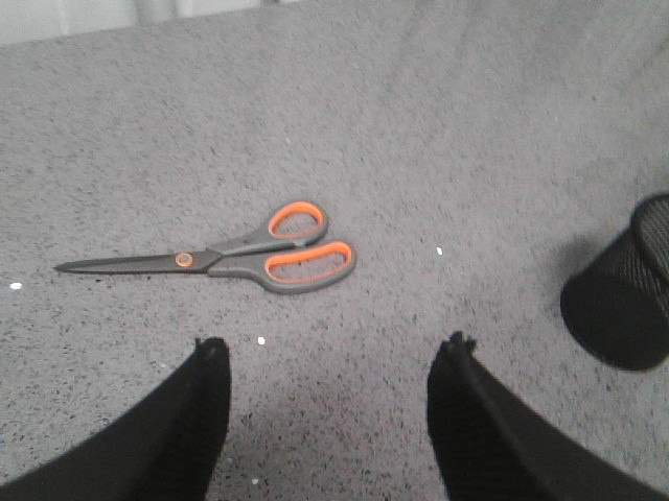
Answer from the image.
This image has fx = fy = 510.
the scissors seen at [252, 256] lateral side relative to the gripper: left
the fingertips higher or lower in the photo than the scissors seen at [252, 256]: lower
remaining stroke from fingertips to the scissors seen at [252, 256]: 236 millimeters
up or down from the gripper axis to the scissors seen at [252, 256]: down
